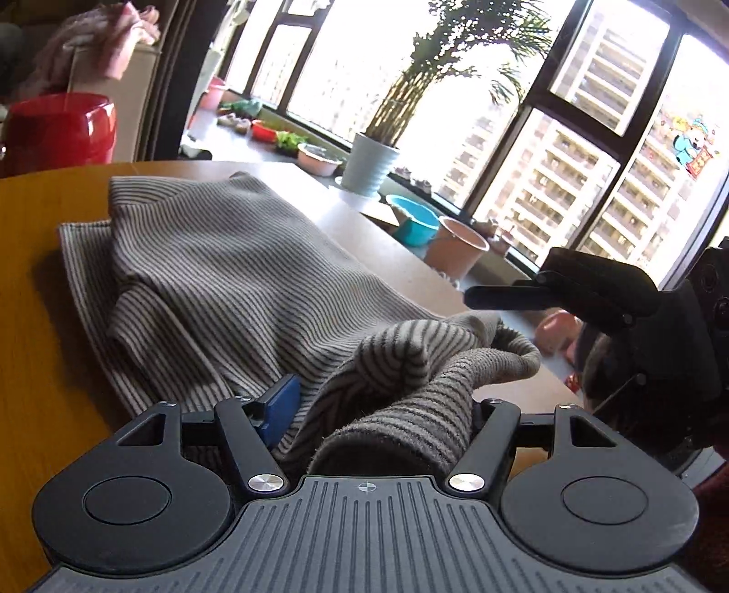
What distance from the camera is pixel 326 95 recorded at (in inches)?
96.38

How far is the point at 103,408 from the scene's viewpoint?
0.123m

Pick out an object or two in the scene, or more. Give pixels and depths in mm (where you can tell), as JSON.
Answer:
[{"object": "striped sweater", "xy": [219, 256], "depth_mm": 191}, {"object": "wooden table", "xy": [32, 292]}]

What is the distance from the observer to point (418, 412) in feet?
0.322

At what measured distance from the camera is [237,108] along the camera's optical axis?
8.917ft

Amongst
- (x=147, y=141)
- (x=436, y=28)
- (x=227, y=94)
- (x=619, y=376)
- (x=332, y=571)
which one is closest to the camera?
(x=332, y=571)

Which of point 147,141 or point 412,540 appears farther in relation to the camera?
point 147,141

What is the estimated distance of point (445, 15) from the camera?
147.3 cm

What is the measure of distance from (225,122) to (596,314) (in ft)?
10.243

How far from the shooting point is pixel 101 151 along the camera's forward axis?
419 millimetres

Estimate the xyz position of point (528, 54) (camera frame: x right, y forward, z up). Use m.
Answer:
(0.959, 1.440, 1.457)

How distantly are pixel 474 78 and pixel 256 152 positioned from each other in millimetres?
1569

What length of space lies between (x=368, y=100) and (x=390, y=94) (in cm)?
53.9

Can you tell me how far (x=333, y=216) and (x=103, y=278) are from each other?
0.951 feet

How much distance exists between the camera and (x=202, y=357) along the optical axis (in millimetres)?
139

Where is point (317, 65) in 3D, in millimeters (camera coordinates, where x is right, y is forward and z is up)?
(-412, 2391, 2018)

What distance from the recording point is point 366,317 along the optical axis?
216 mm

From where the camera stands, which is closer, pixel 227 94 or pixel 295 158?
pixel 295 158
